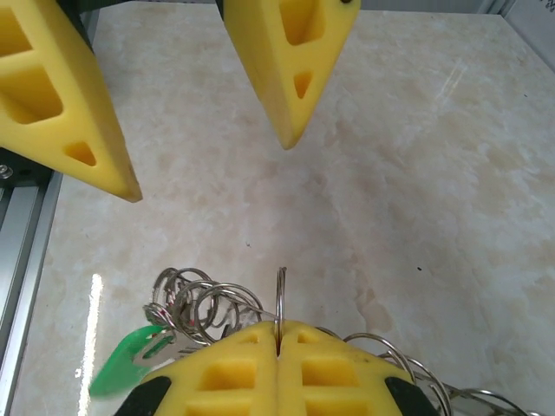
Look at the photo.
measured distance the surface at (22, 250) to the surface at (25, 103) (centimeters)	28.2
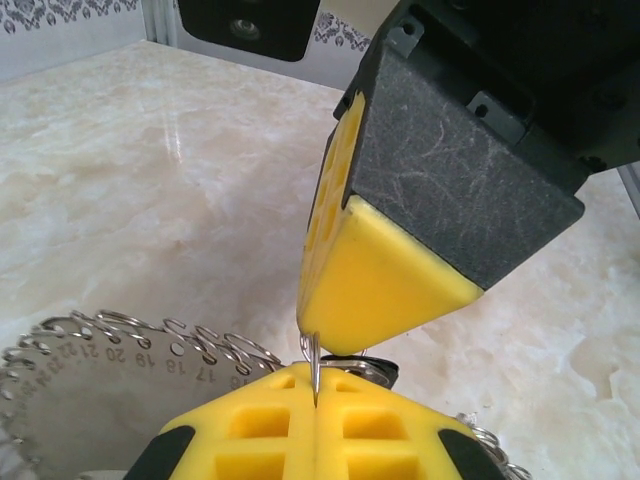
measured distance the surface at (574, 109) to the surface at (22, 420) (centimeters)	16.9
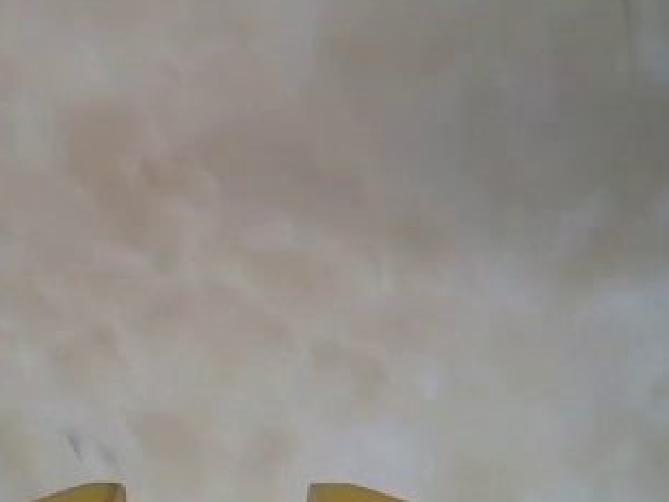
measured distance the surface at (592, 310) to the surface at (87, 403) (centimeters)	12.4
